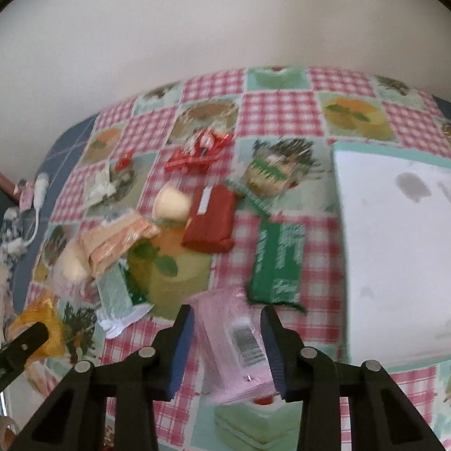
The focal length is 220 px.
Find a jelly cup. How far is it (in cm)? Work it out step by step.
Location: (171, 204)
Edge pixels: (167, 220), (177, 188)
Span in the image = √((177 − 167)² + (220 − 188)²) = 34 px
Physical span ≈ 3.6 cm
Depth = focal length × physical span / span in the image = 220 × 3.6 / 34 = 23.3 cm
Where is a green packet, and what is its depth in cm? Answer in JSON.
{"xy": [279, 261], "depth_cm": 18.0}
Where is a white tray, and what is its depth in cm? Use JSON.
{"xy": [415, 247], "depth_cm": 16.8}
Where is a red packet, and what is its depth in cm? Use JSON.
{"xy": [211, 219], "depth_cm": 21.1}
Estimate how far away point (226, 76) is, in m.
0.33
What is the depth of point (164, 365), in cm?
7.3
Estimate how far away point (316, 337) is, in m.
0.17
